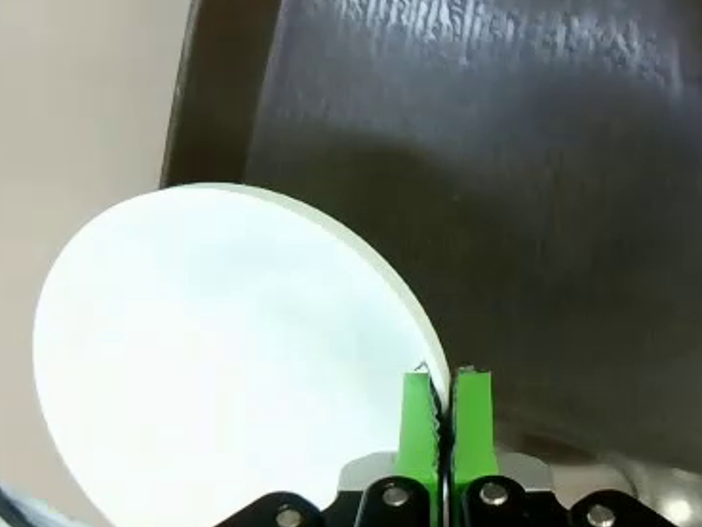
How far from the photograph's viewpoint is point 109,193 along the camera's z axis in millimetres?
248

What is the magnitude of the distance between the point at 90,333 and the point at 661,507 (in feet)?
0.669

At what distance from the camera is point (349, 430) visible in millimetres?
177

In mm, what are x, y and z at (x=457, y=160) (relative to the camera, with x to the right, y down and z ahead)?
(33, -32, 211)

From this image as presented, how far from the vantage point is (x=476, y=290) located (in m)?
0.225

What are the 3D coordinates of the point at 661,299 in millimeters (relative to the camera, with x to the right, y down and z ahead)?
(101, 13, 210)

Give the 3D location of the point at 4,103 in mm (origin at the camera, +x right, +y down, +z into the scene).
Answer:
(-140, -61, 247)

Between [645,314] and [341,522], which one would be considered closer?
[341,522]

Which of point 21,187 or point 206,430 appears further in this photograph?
point 21,187

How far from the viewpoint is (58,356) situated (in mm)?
180

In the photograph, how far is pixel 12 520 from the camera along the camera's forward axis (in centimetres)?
56.4

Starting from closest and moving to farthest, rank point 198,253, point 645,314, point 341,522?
1. point 341,522
2. point 198,253
3. point 645,314

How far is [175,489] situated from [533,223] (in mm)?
136

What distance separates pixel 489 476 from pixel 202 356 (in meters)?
0.097

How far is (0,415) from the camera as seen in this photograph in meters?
0.312

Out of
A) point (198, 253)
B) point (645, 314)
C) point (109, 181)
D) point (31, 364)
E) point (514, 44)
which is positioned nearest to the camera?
point (198, 253)

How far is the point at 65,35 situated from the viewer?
230mm

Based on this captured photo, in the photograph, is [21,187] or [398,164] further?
[21,187]

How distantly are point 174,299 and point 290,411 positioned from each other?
0.042m

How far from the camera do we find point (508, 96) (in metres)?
0.199

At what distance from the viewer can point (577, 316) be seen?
22.0 cm

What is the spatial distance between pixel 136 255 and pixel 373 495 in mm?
94

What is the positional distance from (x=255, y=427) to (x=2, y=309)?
6.58 inches
